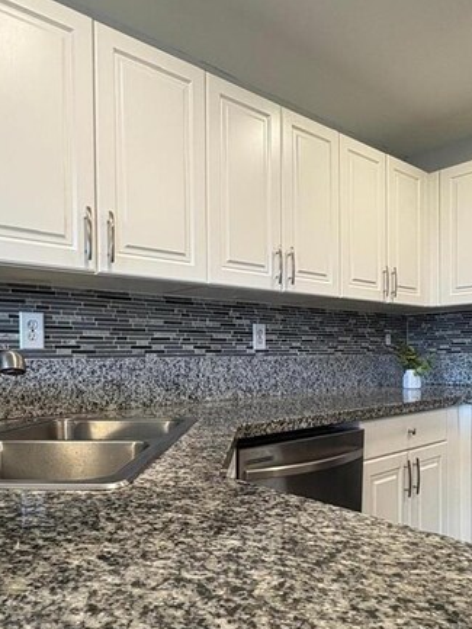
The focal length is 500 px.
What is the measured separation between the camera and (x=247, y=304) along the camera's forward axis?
7.66ft

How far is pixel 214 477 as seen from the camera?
31.5 inches

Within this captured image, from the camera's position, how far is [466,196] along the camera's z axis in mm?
2680

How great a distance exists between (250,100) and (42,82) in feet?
2.65

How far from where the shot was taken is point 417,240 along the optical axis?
9.06ft

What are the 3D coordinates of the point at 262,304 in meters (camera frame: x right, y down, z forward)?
(0.12, -0.03, 2.39)

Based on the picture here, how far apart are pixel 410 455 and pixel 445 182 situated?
1.52 m

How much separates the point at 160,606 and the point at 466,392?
2411 millimetres

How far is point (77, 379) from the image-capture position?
1727mm

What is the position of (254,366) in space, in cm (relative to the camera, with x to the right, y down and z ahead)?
(9, 26, 231)

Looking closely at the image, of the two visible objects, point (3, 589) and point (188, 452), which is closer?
point (3, 589)

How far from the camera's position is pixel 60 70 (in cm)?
148

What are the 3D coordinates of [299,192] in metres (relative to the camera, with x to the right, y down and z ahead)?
(0.26, -0.49, 2.14)

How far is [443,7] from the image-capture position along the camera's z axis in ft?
6.03

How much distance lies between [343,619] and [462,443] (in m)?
2.22

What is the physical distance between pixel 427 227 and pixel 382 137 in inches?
23.0

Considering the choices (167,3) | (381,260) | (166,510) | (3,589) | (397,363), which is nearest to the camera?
(3,589)

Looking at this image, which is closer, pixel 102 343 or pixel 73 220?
pixel 73 220

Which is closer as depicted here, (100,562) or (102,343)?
(100,562)

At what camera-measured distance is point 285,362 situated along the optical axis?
8.04ft

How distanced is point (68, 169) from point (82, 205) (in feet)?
0.34

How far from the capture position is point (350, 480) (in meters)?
1.76

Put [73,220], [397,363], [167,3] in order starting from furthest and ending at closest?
[397,363] > [167,3] > [73,220]
